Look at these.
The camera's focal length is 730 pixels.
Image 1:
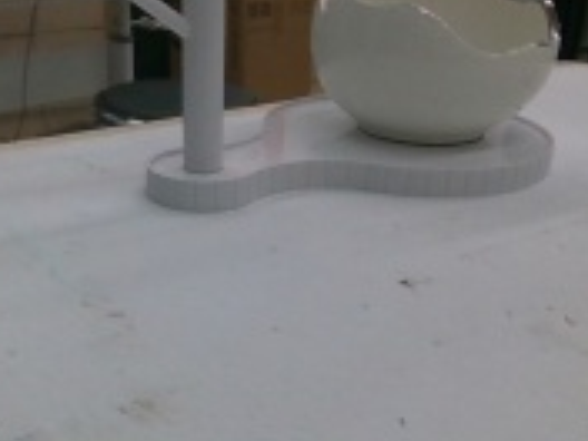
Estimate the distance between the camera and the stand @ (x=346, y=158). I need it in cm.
approx. 39.4 cm
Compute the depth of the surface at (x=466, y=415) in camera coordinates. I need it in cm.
approx. 22.1 cm
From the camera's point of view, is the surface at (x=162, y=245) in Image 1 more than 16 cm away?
yes
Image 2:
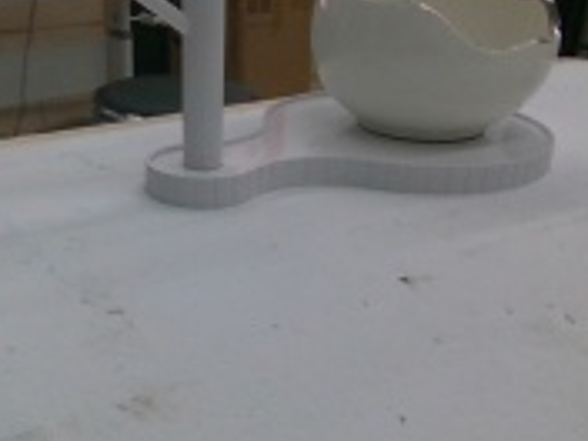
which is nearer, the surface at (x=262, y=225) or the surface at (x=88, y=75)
the surface at (x=262, y=225)
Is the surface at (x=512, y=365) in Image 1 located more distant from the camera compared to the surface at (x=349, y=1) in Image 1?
no
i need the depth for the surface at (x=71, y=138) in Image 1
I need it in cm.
approx. 45.5 cm
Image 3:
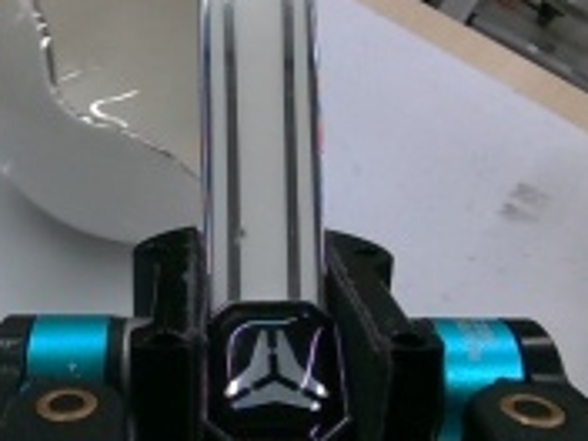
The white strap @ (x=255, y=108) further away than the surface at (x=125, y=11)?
no
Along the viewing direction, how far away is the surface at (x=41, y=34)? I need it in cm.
approx. 24.7 cm
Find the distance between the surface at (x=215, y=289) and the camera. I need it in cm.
approx. 9.8 cm
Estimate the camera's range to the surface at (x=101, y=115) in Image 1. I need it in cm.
approx. 129.0 cm
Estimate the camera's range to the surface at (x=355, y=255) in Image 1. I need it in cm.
approx. 31.8 cm
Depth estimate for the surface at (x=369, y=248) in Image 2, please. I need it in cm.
approx. 32.3 cm
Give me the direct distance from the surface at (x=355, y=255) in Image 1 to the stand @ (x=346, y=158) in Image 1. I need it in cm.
approx. 9.0 cm
